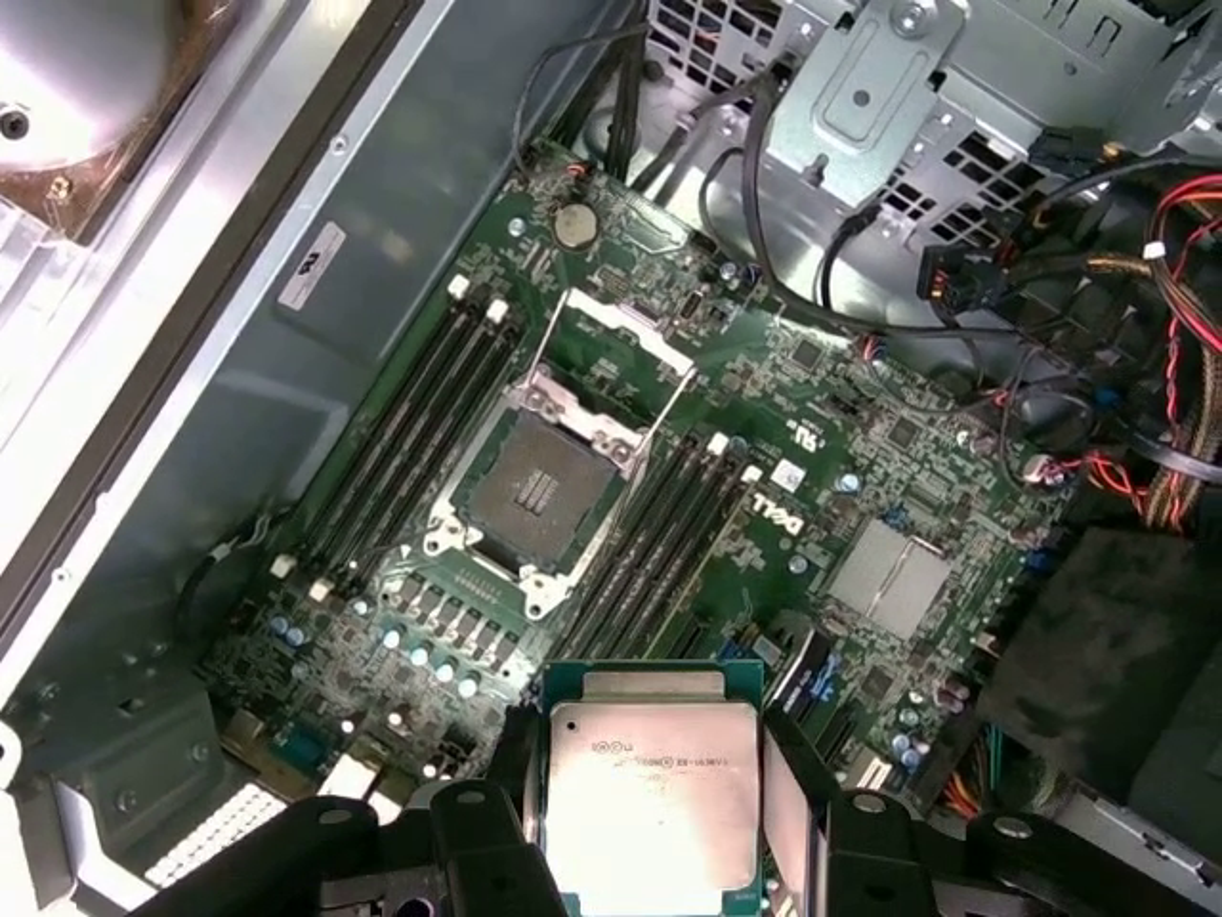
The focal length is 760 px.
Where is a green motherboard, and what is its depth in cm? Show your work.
Location: (600, 459)
Edge pixels: (354, 418), (917, 771)
Apparent span = sqrt((917 - 354)^2 + (771 - 418)^2) = 665 px
Actual span: about 30.9 cm
Distance = focal length * actual span / apparent span = 760 * 30.9 / 665 = 35.3 cm
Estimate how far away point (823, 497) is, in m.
0.35
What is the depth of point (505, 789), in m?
0.12
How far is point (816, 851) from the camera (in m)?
0.11
